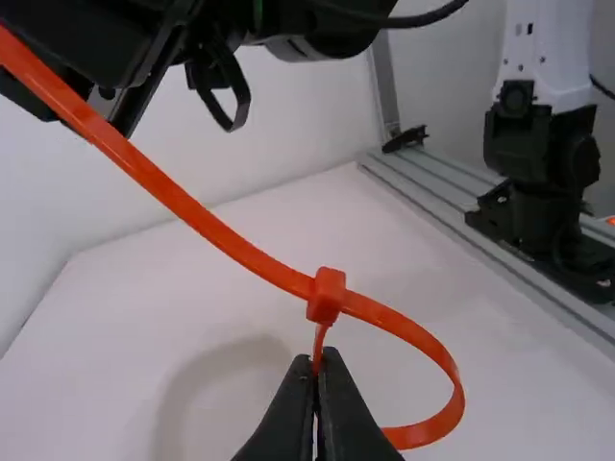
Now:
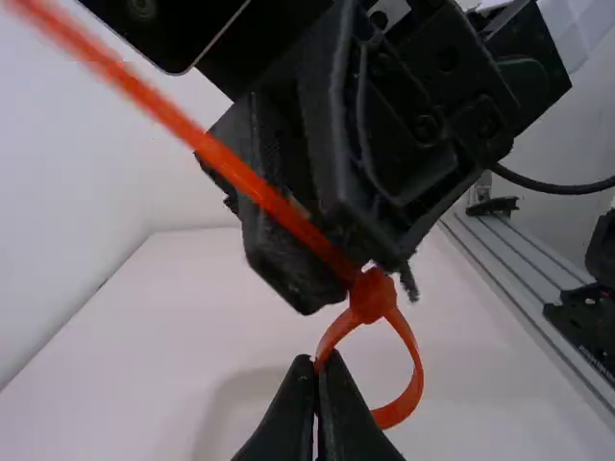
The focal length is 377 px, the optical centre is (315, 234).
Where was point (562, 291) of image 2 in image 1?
[478, 197]
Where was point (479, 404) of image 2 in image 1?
[423, 318]
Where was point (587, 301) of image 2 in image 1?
[500, 199]
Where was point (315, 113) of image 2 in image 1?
moved
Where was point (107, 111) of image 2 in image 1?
out of view
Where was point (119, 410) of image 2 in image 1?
[70, 438]
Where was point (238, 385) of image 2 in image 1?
[193, 373]
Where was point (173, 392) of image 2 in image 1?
[126, 401]
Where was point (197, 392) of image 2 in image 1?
[151, 393]
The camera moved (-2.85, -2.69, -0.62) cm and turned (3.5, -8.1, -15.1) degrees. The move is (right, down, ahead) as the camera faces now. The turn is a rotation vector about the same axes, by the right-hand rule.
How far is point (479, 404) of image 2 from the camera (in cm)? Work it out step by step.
Match in image 1: (423, 318)
Lens distortion: small
With the camera's turn undone = (423, 318) rotated by (-3.5, 8.1, 15.1) degrees = (454, 381)
Disparity in x = 454 - 479 = -25 px
Pixels from centre = 454 - 315 = 139 px
Depth = (focal length * move right - pixels from centre * move ahead) / disparity = (377 * (-2.85) - 139 * (-0.62)) / (-25) = (-1074.45 - (-86.18)) / (-25) = -988.27 / (-25) = 39.5 cm
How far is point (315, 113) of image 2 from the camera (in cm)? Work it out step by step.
Match in image 1: it moved, so can't triangulate
Depth ≈ 7.6 cm
